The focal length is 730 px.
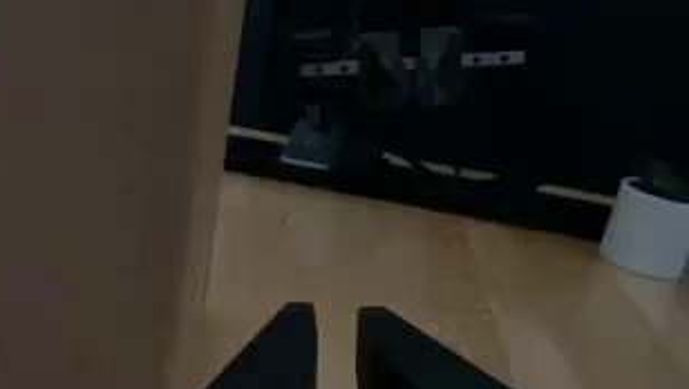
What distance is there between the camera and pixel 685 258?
2.231 feet

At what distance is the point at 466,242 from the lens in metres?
0.641

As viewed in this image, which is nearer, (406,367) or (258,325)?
(406,367)

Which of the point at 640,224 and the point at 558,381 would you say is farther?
the point at 640,224

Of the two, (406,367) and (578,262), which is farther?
(578,262)

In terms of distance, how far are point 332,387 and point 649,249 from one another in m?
0.401

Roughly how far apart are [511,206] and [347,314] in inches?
12.07

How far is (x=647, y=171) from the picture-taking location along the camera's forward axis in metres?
0.692

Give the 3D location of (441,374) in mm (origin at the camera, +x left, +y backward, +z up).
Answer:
(-11, -81, -20)

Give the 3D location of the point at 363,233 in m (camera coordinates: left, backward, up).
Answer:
(-0.014, -0.615, -0.033)

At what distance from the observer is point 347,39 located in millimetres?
574

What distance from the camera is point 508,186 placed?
2.495ft

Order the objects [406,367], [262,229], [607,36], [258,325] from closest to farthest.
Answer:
[406,367] < [258,325] < [262,229] < [607,36]

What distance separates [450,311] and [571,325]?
0.296 ft

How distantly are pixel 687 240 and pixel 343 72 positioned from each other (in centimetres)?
34.8

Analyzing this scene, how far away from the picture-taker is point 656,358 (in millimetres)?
511

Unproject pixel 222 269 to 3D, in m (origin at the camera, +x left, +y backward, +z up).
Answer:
(0.086, -0.502, -0.053)

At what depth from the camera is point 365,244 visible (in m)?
0.591

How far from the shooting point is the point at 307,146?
747 millimetres

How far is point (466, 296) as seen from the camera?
53.9 centimetres

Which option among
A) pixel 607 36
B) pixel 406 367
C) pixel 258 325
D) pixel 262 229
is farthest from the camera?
pixel 607 36

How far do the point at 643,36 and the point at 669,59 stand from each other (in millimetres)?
36

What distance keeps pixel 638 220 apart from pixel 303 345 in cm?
64.9
